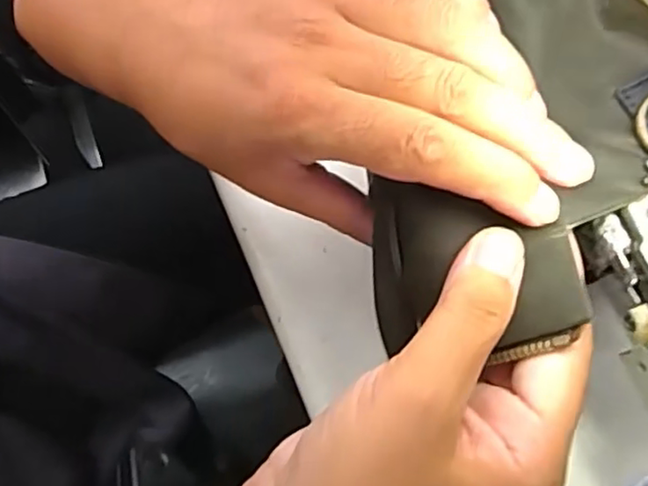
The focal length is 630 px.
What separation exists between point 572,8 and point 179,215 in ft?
1.113

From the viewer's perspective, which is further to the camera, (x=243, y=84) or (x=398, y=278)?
(x=398, y=278)

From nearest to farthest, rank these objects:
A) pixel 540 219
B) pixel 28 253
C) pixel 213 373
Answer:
pixel 540 219 < pixel 28 253 < pixel 213 373

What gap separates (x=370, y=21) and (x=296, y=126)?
0.042 m

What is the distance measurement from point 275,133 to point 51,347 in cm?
34.5

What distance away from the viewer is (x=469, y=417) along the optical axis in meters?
0.197

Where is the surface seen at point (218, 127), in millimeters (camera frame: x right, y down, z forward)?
(-38, -40, 225)

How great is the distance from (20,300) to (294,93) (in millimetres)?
351

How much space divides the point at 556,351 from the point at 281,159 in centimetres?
11.7

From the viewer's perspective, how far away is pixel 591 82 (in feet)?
0.765

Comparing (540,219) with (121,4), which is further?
(121,4)

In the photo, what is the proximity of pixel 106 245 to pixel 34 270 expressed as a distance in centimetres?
5.6

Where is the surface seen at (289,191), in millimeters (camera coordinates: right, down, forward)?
(-14, -20, 253)

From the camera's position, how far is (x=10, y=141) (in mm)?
768

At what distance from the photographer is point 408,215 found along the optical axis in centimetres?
22.6

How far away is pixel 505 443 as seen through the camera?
0.629 feet

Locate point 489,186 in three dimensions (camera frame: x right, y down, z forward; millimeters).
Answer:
(51, -17, 198)

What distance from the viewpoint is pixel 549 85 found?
23.2cm

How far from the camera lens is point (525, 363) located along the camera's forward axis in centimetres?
20.3

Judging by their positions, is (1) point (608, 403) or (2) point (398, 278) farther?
(1) point (608, 403)

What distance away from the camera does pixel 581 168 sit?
21.6 centimetres

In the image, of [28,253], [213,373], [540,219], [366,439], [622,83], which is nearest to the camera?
[366,439]

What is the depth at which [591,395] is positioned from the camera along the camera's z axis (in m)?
0.329
